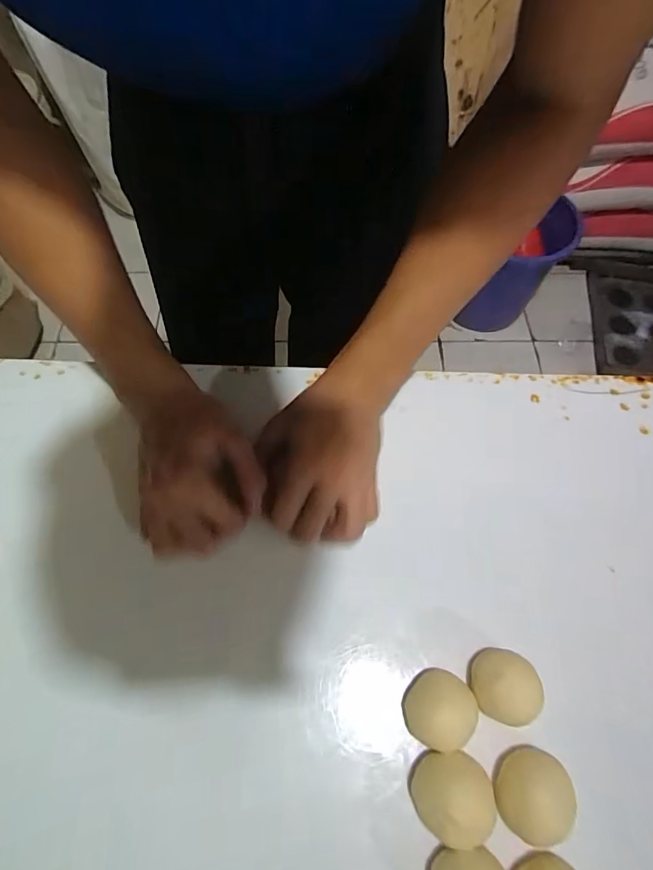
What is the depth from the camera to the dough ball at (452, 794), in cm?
28.0
